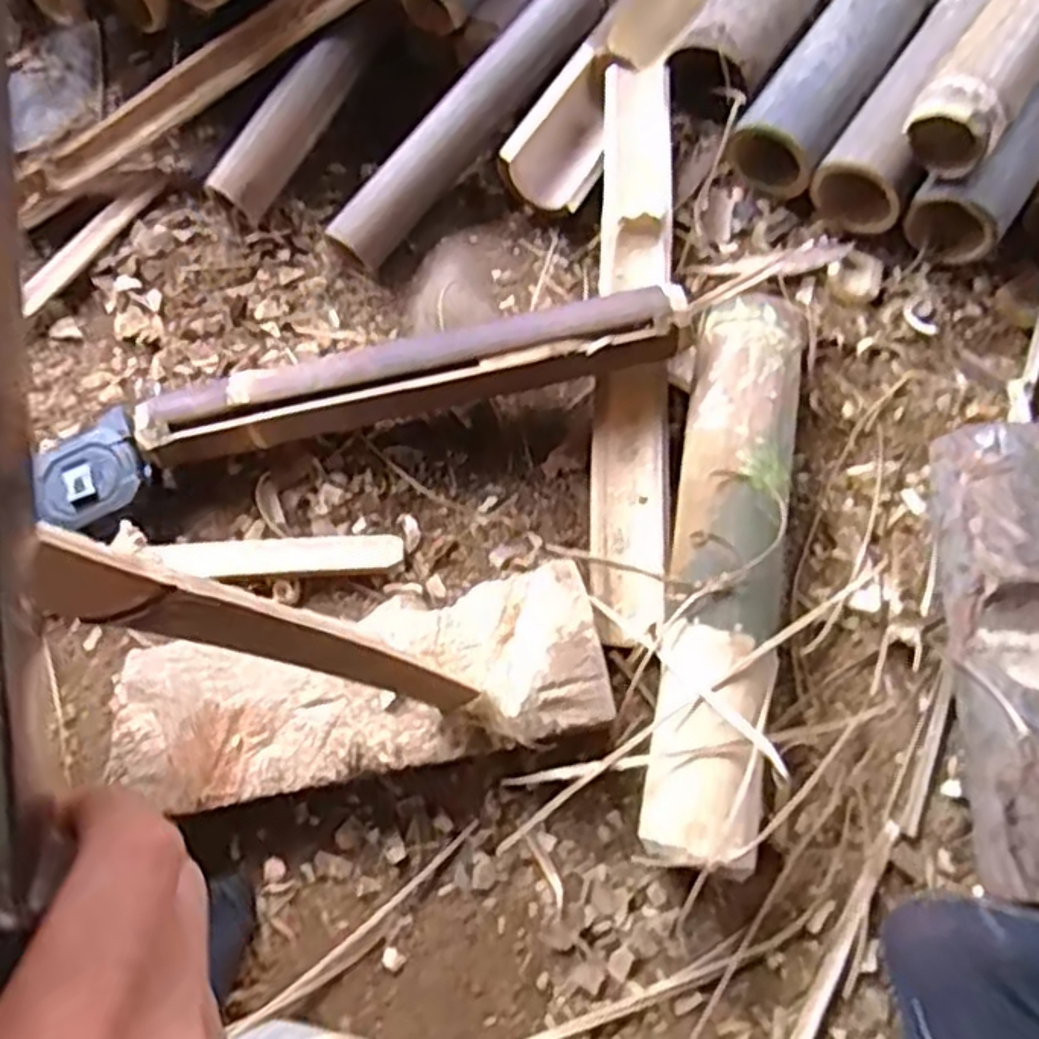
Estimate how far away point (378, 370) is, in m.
0.619
